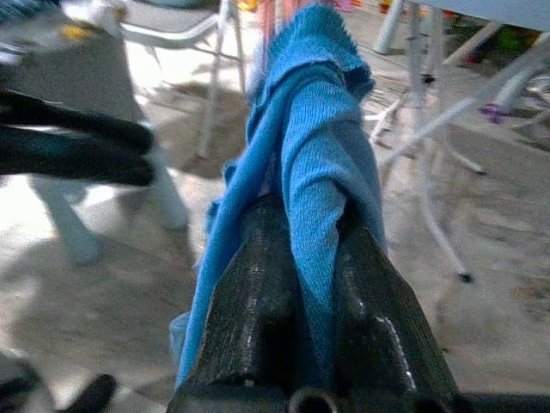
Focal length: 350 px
(1) Judge whether the surface at (259, 238) lies more than 90 mm away from the camera.
Solution: No
(2) Find the depth of the surface at (51, 255). Tell me briefly.
Solution: Looks like 931 mm.
(3) What's the range from the camera to the surface at (229, 204)? Tell me briefly.
Solution: Roughly 88 mm.
(4) How far back from the lens is the surface at (483, 255)? Answer in a sentence.
Solution: The depth is 1014 mm.
(5) Find the distance between the surface at (509, 252) and the camera. Answer in a sentence.
Solution: I'd estimate 1029 mm.
(6) What distance separates the surface at (525, 295) from the camera? Tell me briefly.
Solution: Approximately 946 mm.
